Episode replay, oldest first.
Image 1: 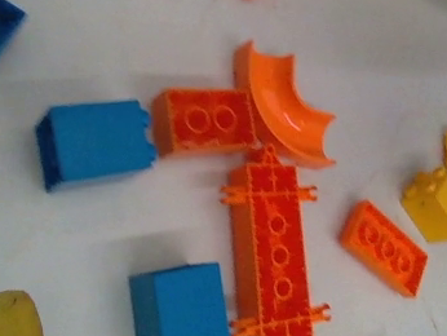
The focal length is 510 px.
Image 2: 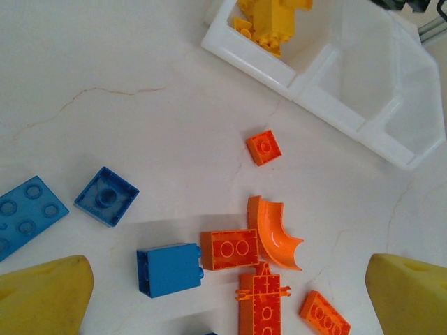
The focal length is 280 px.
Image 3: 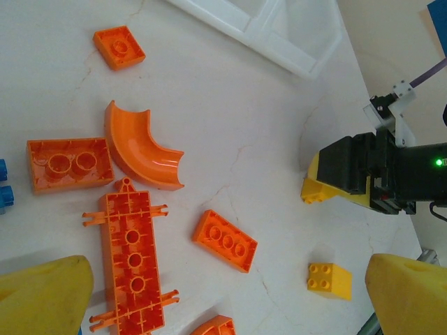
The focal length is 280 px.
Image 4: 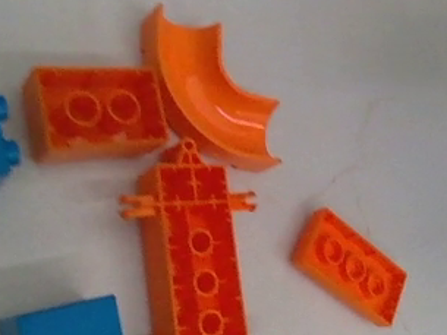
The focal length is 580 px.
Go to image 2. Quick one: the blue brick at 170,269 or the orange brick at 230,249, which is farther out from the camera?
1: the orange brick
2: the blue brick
1: the orange brick
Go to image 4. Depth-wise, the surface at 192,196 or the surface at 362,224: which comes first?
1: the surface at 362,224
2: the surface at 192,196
2: the surface at 192,196
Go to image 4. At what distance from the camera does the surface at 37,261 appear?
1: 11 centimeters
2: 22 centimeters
2: 22 centimeters
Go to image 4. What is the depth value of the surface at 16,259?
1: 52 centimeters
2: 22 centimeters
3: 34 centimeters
2: 22 centimeters
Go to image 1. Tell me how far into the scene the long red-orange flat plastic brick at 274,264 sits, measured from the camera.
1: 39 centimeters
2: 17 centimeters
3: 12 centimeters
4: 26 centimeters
4: 26 centimeters
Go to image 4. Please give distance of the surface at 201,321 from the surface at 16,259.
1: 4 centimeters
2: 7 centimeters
2: 7 centimeters
